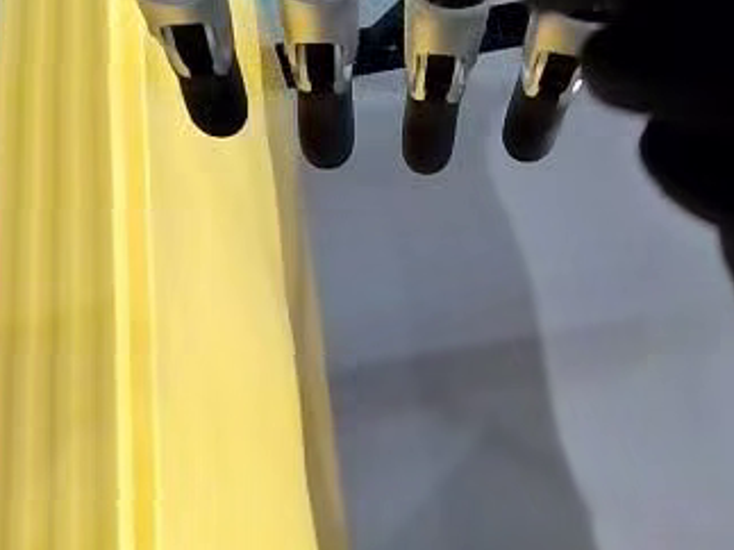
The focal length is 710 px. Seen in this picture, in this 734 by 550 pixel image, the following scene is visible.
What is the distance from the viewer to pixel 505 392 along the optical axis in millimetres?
893

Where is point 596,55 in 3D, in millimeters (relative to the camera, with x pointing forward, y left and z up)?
(72, -22, 21)

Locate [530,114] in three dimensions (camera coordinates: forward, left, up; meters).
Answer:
(0.178, -0.040, 0.038)

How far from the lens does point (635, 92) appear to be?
69mm

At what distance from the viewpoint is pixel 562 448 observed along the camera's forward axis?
2.796 ft

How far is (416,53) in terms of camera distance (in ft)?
0.556

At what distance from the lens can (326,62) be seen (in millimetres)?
155

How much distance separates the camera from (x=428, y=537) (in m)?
0.822

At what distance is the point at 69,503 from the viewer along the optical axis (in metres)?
0.198

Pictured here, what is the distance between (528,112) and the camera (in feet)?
0.583

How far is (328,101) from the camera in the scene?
166 mm
